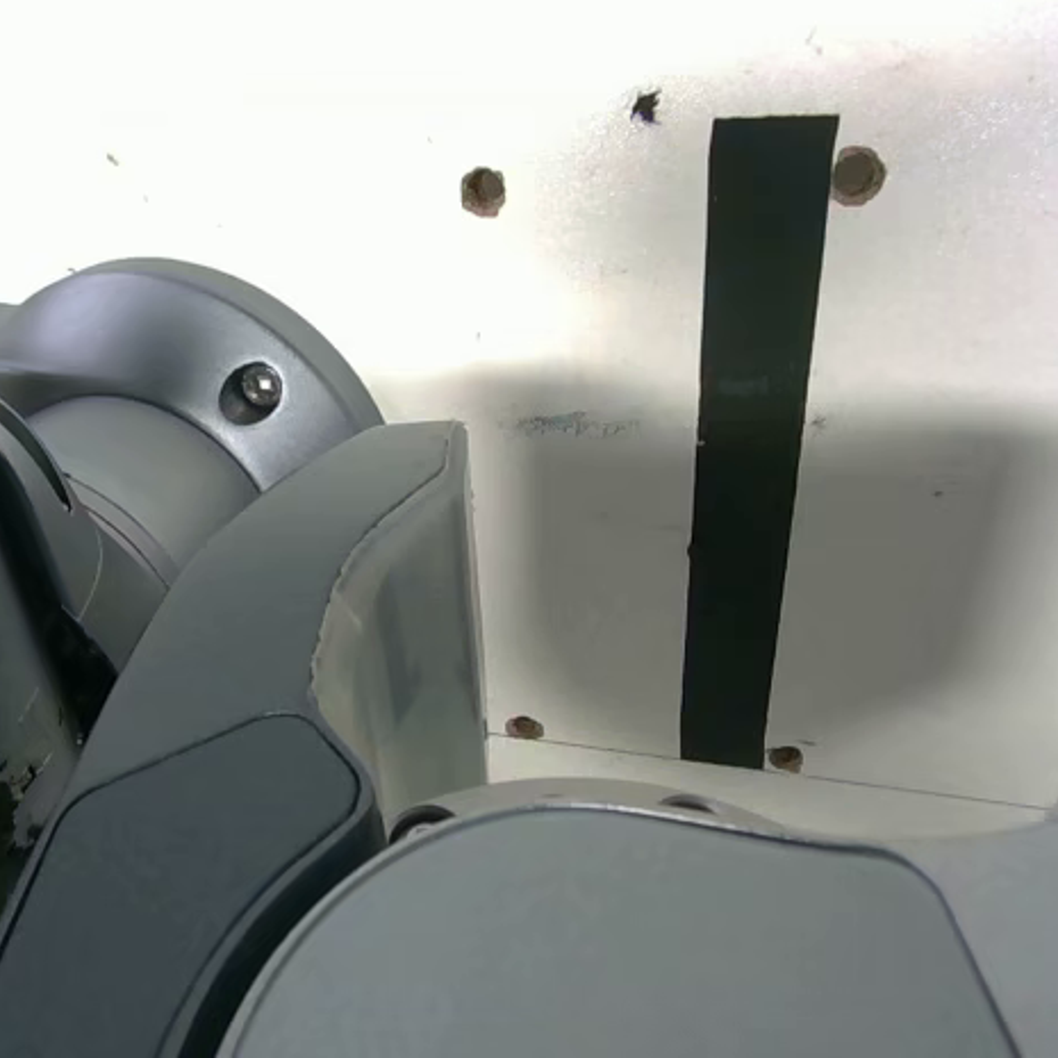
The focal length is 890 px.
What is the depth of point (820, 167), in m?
0.149
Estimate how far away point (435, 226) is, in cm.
17.1
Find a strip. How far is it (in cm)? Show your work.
Pixel: (756, 424)
Opposite edges: (698, 431), (802, 443)
Span in pixels = √((802 − 698)² + (443 − 431)²) = 105 px
True span ≈ 2.0 cm
Distance from the camera = focal length × true span / span in pixels = 890 × 2.0 / 105 = 17.0 cm
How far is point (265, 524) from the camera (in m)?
0.098
